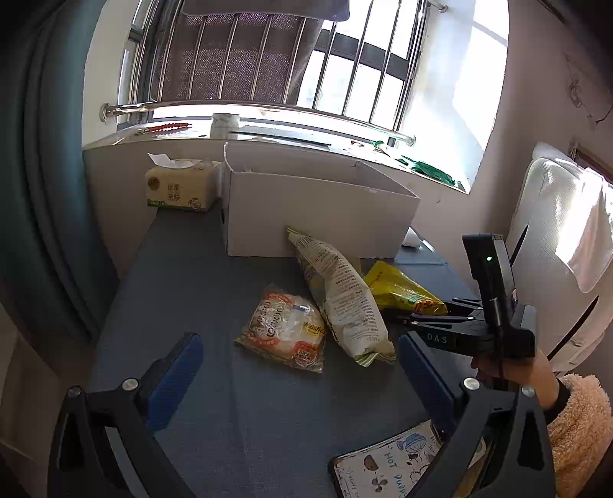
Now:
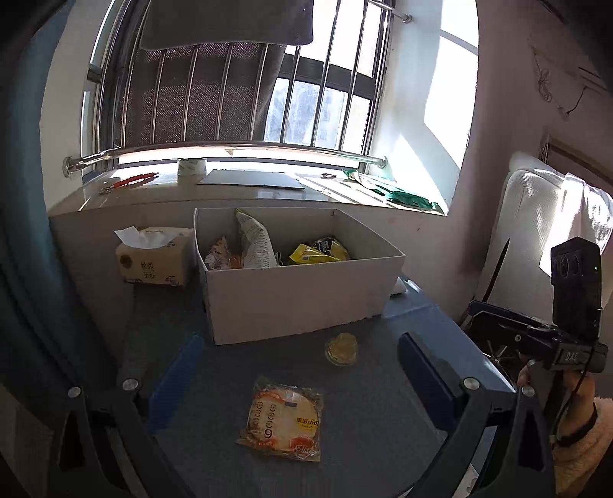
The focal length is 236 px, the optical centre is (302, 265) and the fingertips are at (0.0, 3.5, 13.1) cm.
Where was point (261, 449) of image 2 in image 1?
[260, 351]
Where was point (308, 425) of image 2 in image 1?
[315, 331]
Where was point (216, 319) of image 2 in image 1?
[233, 225]
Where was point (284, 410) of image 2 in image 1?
[291, 313]
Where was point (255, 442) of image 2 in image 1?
[256, 340]
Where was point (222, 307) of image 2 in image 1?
[242, 209]
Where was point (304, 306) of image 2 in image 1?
[319, 225]
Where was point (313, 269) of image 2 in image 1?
[332, 185]
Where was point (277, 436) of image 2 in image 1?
[280, 336]
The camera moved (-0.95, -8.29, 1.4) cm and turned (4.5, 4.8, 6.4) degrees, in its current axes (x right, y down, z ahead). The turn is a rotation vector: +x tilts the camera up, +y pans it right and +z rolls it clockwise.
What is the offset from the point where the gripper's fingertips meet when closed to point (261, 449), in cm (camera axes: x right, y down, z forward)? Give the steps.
Match in image 1: (260, 351)
Lens distortion: too large to triangulate
Estimated depth: about 17.7 cm
Right of the camera: about -4.0 cm
Down from the camera: about 18.0 cm
From the fingertips = (right, down, depth) - fingertips = (-4.0, 18.0, 17.7) - (0.0, 3.5, 13.1) = (-4.0, 14.5, 4.6) cm
Is that point where the fingertips would close? no
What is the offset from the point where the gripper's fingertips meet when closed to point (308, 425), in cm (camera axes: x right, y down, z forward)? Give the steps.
Match in image 1: (315, 331)
Lens distortion: too large to triangulate
Estimated depth: about 20.2 cm
Right of the camera: about 0.7 cm
Down from the camera: about 16.4 cm
From the fingertips = (right, down, depth) - fingertips = (0.7, 16.4, 20.2) - (0.0, 3.5, 13.1) = (0.7, 12.9, 7.1) cm
Is that point where the fingertips would close? no
